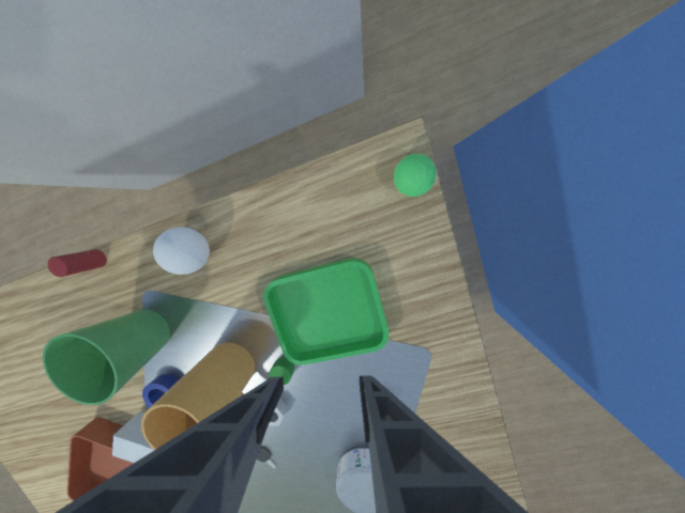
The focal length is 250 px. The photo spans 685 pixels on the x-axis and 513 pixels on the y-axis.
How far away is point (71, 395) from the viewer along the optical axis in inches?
11.20

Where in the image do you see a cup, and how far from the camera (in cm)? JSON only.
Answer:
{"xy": [91, 367], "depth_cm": 31.2}

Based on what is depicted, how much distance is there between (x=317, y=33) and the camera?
0.473m

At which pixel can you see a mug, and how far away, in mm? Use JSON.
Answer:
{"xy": [199, 393], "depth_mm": 265}

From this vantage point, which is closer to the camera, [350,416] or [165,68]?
[350,416]

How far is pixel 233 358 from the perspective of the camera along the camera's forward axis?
1.072 ft

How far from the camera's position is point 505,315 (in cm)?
85.9

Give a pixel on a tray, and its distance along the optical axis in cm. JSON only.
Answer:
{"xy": [326, 312], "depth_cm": 32.2}

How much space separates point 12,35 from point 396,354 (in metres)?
0.620

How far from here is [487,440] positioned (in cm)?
34.5

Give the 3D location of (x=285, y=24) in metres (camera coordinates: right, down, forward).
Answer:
(-0.099, -0.401, 0.425)

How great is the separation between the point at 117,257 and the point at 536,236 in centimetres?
77.2

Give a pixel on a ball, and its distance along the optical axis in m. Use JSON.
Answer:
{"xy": [414, 174], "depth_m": 0.238}

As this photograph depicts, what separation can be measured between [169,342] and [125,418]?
0.592 ft

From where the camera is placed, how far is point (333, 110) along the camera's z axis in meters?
0.854

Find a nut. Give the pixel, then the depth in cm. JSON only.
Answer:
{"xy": [280, 410], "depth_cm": 35.1}

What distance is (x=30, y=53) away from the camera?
328 millimetres

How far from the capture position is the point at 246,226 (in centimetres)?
31.2

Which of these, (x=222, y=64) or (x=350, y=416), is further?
(x=222, y=64)

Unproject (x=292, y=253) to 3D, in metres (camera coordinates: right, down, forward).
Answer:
(-0.063, -0.003, 0.313)

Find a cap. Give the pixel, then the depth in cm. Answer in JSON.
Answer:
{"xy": [283, 370], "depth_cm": 33.1}

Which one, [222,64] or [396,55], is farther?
[396,55]

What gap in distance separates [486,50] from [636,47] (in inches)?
26.16
